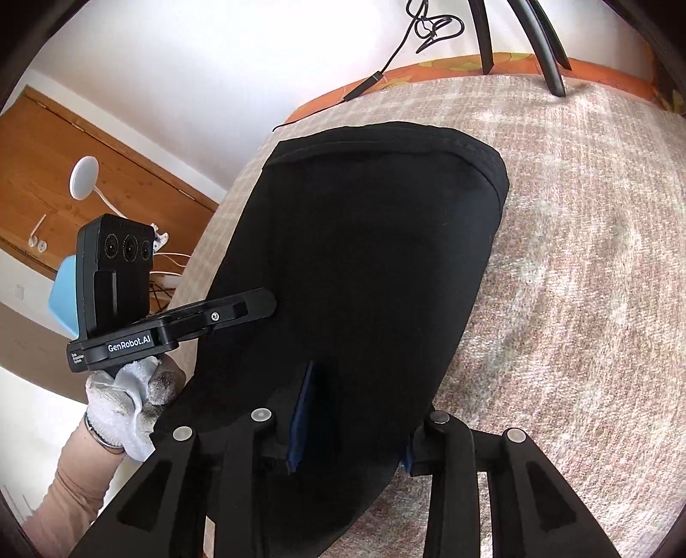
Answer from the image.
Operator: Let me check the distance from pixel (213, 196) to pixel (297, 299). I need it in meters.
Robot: 1.813 m.
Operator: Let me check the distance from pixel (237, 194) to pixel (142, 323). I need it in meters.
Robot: 0.305 m.
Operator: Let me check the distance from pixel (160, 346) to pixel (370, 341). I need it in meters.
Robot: 0.106 m.
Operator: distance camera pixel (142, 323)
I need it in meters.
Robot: 0.107 m.
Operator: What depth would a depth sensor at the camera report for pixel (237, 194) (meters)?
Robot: 0.356 m.
